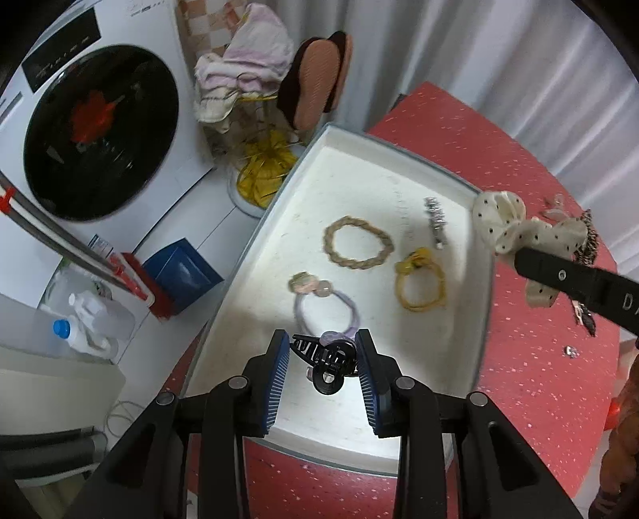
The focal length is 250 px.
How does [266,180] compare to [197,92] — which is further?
[266,180]

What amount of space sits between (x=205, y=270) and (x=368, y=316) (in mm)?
729

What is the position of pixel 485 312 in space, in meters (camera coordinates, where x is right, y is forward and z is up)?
(0.147, 0.186, -0.035)

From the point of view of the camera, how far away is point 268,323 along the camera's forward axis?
0.192 metres

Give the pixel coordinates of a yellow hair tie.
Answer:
[421, 284]

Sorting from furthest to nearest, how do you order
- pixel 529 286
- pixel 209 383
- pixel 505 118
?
pixel 505 118 > pixel 209 383 > pixel 529 286

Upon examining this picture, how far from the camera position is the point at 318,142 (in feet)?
0.766

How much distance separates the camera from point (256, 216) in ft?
2.824

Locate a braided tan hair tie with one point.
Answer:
(358,243)

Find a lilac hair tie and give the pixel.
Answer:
(326, 303)

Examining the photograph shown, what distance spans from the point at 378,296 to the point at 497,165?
13.26 inches

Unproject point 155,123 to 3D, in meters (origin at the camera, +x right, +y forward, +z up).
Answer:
(-0.482, 0.493, 0.432)

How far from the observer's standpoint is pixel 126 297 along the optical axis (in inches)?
28.08

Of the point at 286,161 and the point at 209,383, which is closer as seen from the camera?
the point at 209,383

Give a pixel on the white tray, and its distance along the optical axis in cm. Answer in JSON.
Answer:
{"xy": [359, 175], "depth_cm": 25.1}

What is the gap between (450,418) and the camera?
0.061 m

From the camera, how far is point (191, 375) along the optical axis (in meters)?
0.146

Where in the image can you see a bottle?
(83,331)

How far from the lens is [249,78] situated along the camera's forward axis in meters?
0.406

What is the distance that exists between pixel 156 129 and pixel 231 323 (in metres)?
0.702

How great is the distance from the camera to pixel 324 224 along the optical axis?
226 mm

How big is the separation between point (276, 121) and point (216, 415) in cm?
96.9

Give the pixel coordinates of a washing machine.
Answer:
(92, 132)
